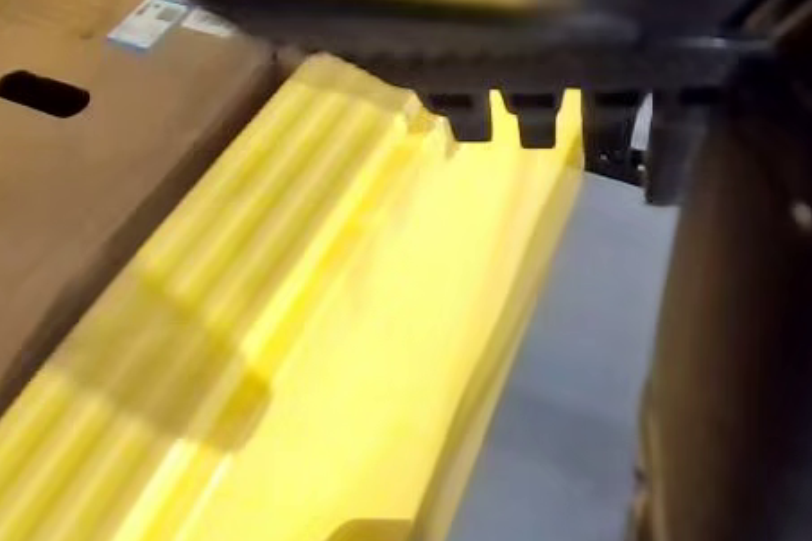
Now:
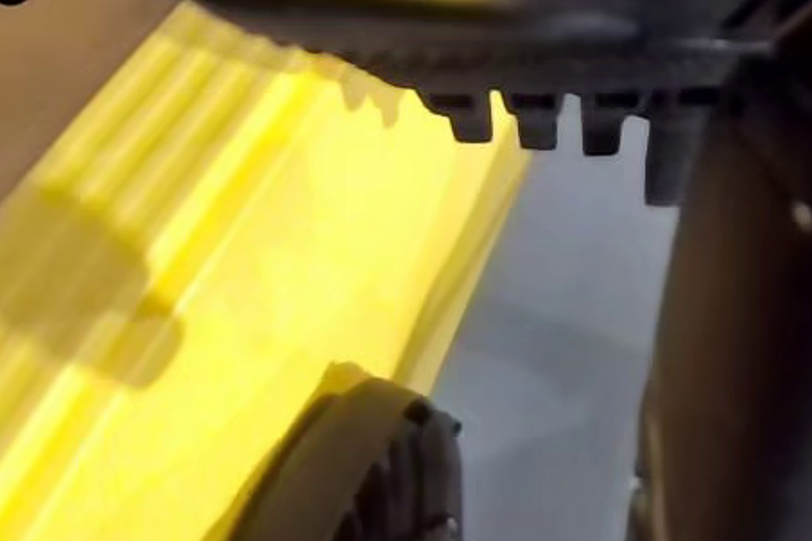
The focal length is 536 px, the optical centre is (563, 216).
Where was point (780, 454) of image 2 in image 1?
on the gripper
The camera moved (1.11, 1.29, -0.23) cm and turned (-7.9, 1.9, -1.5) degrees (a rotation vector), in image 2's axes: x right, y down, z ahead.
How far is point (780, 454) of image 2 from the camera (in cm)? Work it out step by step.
Match in image 1: it moves with the camera, so can't triangulate
Depth by eye ~ 5.2 cm
